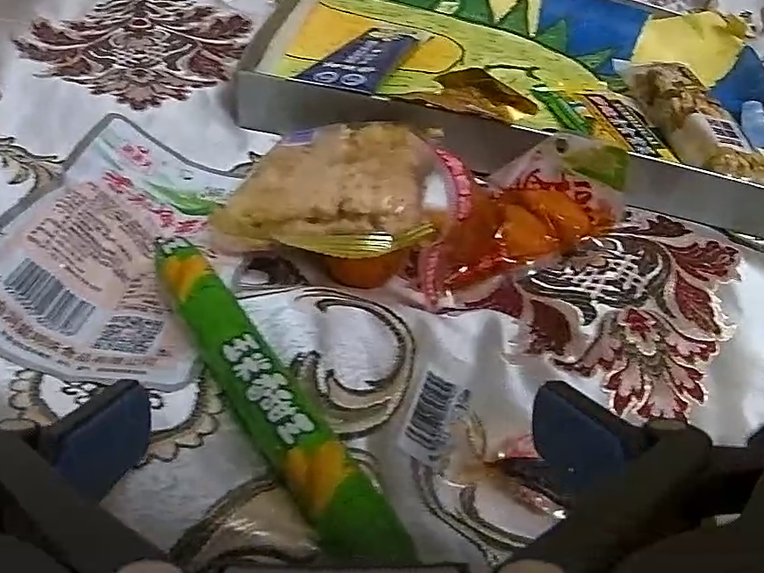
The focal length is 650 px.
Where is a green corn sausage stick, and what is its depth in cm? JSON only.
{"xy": [279, 402], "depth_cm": 16.6}
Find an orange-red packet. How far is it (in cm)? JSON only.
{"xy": [521, 236], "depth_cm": 26.2}
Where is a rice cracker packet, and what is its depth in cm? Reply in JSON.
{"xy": [326, 183], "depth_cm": 25.4}
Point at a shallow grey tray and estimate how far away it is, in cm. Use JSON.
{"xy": [730, 197], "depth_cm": 30.5}
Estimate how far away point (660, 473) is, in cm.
7.7
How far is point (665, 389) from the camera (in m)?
0.219
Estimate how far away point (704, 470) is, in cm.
7.8
